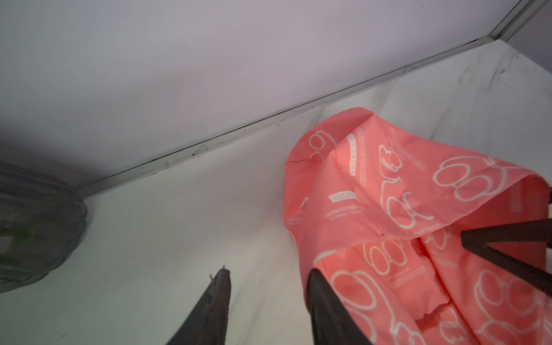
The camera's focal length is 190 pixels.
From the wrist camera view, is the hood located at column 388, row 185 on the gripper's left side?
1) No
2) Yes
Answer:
1
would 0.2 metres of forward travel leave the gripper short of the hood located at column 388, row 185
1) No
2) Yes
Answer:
1
